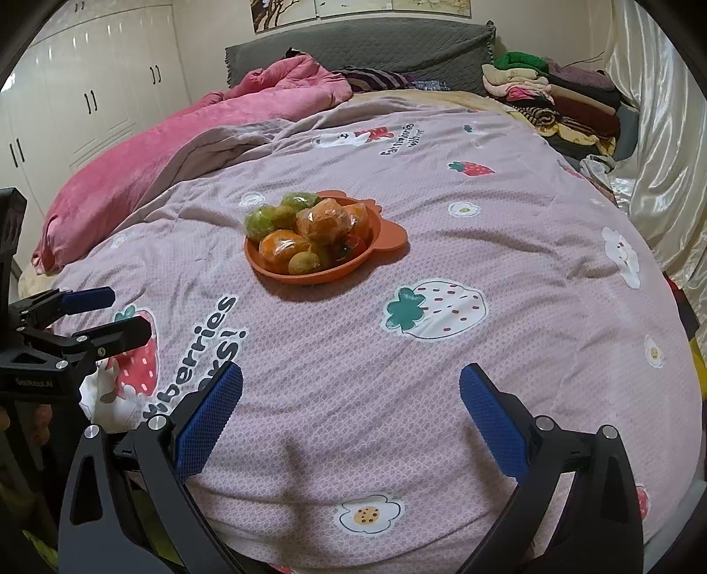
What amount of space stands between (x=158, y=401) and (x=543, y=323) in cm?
30.9

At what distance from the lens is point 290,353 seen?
0.607 feet

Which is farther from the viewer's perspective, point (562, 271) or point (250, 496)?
point (562, 271)

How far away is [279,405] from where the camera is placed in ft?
0.514

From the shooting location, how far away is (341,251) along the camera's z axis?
0.715 ft

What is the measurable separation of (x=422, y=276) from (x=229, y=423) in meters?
0.178

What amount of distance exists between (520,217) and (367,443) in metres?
0.267

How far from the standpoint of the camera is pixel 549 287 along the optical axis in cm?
19.2

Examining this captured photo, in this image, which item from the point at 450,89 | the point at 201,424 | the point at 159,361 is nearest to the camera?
the point at 201,424

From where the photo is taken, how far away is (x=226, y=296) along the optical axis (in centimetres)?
23.2

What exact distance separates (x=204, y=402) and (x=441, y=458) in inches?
4.75

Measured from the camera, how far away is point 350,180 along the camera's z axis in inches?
13.57

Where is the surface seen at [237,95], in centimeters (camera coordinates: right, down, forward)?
(-64.7, -112.0, 115.6)

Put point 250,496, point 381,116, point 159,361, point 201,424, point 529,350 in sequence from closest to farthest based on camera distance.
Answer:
point 201,424 < point 250,496 < point 529,350 < point 159,361 < point 381,116

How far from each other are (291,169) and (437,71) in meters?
1.792

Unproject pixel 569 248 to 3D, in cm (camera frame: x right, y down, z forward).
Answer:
(23.0, -4.4, 21.2)

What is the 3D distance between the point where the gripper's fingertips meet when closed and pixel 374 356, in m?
0.046

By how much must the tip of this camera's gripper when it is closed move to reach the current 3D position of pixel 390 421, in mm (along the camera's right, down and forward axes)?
(22, 37, 11)

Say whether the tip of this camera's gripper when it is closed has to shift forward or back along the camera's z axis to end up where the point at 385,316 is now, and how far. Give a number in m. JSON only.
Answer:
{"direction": "forward", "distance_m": 0.064}

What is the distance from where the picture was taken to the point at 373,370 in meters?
0.165

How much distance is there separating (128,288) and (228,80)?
2.373 metres

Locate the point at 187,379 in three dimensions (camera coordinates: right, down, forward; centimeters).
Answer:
(-12.9, 7.0, 17.8)

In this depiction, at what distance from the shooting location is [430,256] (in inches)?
8.74

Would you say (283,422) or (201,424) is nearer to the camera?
(201,424)

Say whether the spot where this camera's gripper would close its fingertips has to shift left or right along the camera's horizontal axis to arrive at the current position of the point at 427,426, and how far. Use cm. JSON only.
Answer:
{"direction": "right", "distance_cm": 4.2}

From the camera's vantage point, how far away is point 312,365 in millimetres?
175

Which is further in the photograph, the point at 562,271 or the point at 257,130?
the point at 257,130
